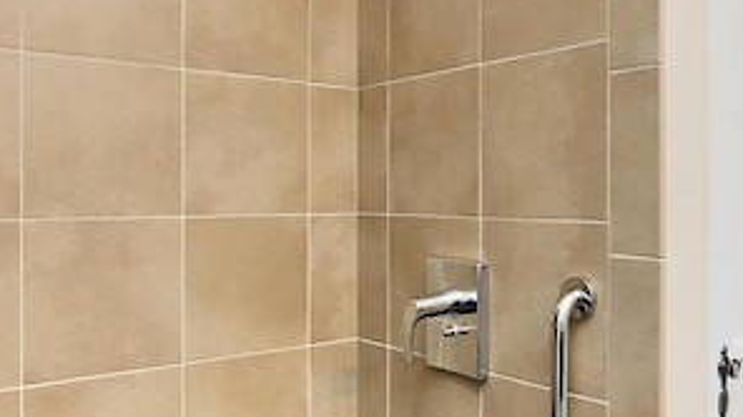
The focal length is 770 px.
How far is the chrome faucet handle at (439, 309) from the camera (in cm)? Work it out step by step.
Edges: (405, 337), (476, 290)
Real size ≈ 16.7 cm
Size in pixels = √((476 − 405)² + (337 − 290)²) = 85 px
Depth = focal length × real size ÷ size in pixels = 770 × 16.7 ÷ 85 = 151.3 cm
